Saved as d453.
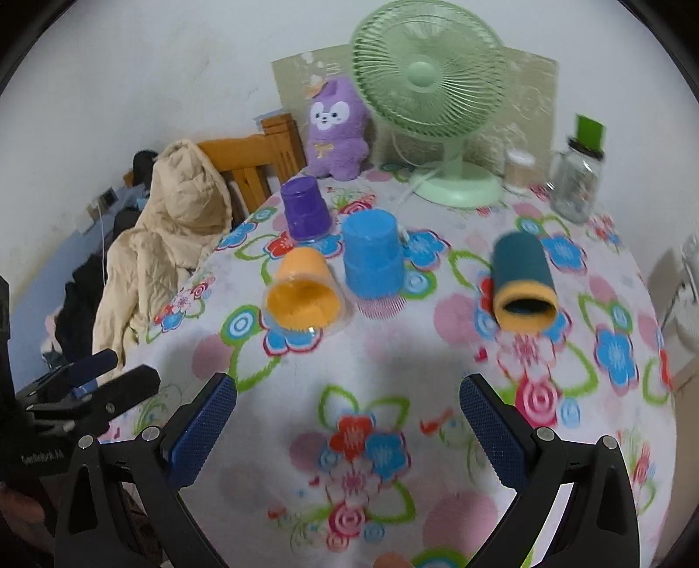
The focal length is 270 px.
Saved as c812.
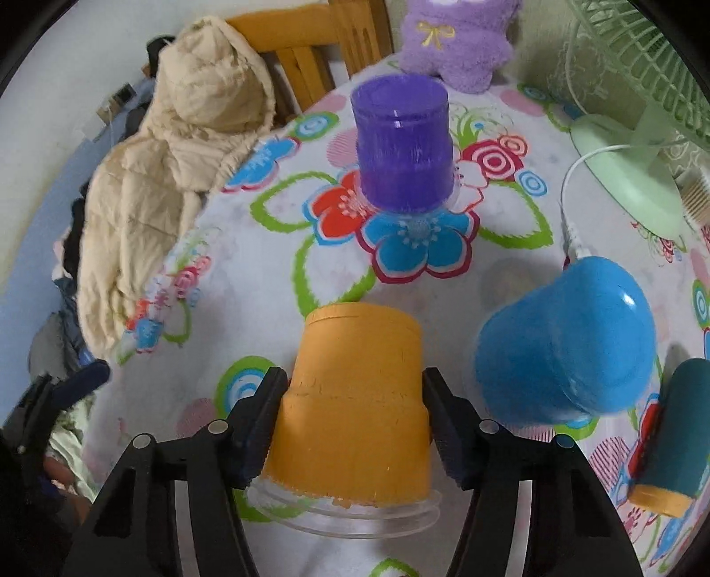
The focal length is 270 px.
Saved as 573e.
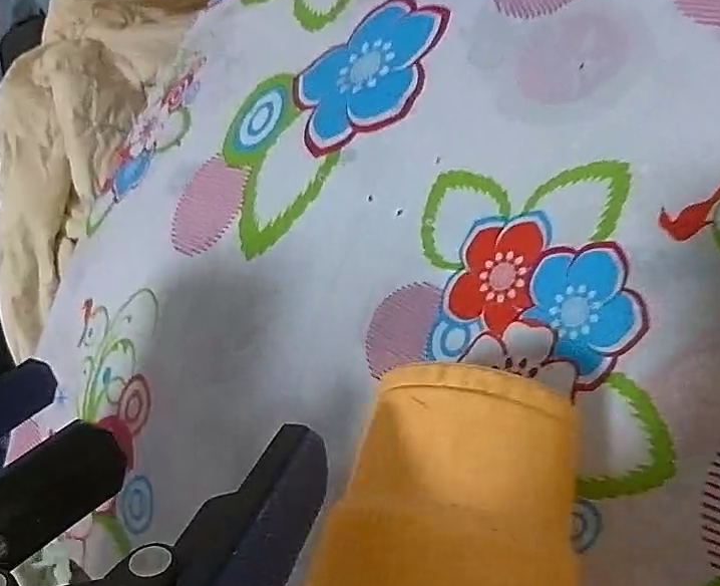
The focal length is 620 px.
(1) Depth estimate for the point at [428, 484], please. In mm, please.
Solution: 126 mm
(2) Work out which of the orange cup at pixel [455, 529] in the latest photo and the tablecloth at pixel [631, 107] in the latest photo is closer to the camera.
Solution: the orange cup
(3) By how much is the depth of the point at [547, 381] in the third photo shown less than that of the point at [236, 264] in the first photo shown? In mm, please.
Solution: 201 mm
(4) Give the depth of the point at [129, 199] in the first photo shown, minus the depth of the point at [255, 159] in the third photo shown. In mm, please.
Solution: 440 mm
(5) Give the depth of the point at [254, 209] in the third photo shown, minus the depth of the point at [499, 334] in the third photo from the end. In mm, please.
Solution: 57 mm
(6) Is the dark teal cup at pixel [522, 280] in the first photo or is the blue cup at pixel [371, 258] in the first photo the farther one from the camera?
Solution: the blue cup
